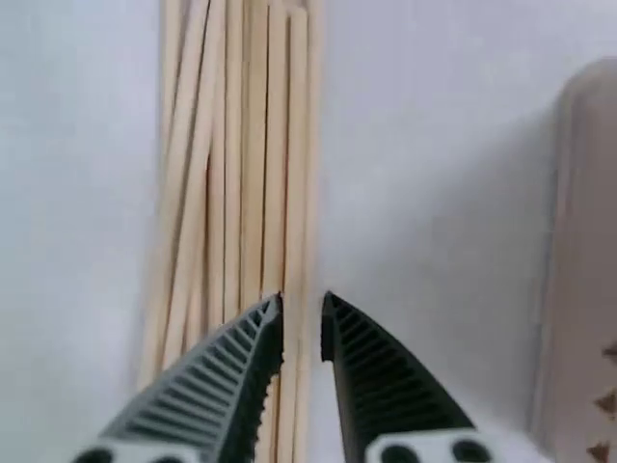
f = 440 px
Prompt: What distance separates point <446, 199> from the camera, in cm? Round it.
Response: Estimated at 14 cm.

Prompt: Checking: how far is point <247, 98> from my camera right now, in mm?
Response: Its depth is about 136 mm.

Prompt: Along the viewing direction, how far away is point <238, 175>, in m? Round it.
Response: It's roughly 0.14 m from the lens.

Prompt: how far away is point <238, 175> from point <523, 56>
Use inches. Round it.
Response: My estimate is 4 in.

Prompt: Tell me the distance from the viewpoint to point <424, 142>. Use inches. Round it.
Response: About 5 in from the camera.

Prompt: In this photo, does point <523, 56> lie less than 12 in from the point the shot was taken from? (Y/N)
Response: Y

